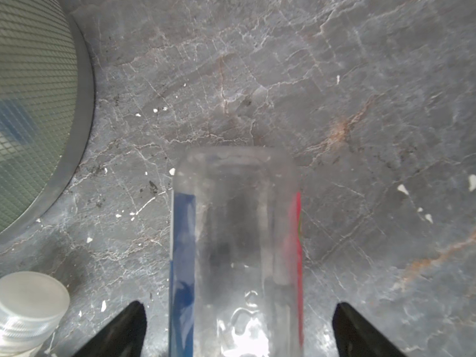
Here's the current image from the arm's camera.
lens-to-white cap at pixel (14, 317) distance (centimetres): 11.3
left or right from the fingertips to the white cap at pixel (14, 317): left
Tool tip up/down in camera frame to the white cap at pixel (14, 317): down
